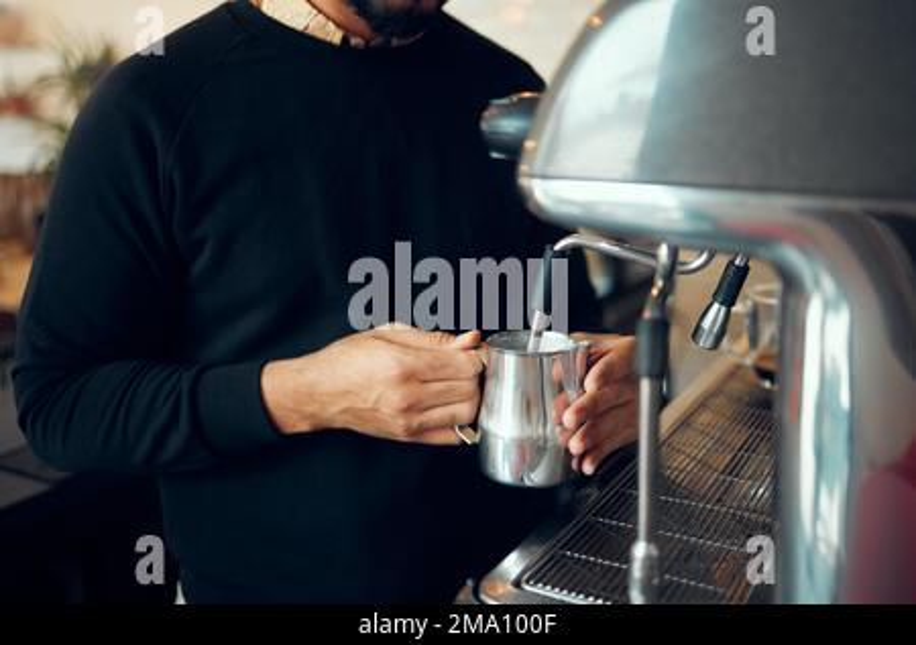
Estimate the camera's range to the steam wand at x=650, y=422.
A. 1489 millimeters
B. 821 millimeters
B

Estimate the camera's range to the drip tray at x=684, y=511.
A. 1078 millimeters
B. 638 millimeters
A

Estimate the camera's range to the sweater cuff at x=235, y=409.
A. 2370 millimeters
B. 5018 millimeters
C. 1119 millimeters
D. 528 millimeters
C

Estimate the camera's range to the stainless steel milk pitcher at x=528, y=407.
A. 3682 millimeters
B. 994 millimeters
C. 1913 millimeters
B

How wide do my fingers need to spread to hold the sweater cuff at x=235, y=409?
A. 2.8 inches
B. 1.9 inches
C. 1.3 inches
A

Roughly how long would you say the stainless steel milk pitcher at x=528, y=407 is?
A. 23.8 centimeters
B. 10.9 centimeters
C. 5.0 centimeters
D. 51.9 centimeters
B

